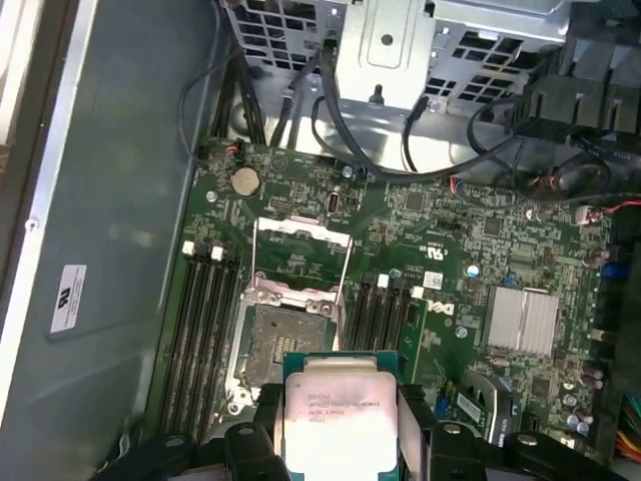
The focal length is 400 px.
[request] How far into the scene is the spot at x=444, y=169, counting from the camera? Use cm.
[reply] 27.9 cm, roughly.
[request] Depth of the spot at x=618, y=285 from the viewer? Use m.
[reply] Somewhere near 0.275 m.
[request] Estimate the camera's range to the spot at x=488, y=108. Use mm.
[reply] Roughly 304 mm.
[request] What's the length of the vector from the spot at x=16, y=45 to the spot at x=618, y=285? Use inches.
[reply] approx 14.1 in
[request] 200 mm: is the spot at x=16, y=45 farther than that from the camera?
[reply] Nope
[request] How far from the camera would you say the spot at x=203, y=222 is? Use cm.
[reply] That's 29.0 cm.
